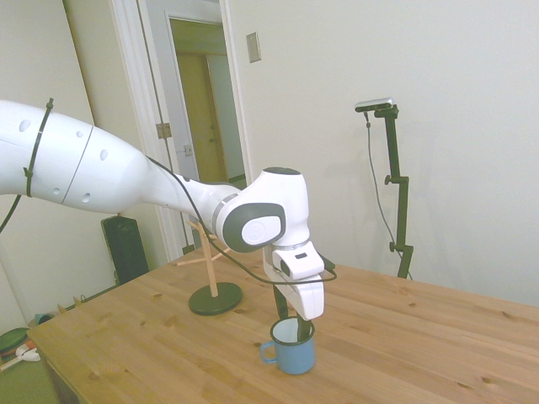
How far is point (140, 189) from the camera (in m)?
0.455
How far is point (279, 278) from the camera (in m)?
0.658
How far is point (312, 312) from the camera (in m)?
0.566
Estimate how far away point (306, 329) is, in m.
0.632
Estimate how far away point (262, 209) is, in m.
0.526
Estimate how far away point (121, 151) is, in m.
0.417
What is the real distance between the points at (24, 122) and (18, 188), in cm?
7.5
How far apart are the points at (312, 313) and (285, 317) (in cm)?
17.6
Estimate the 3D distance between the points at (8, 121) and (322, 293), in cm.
49.1
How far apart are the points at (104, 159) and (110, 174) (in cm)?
1.9
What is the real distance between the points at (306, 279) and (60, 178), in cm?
38.7
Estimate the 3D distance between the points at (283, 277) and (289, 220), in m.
0.135
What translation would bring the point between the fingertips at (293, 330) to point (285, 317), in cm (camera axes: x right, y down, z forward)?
-1.6, -1.4, 3.4
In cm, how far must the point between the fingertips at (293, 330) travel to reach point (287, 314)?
4.2
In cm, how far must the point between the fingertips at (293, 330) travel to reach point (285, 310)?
4.5
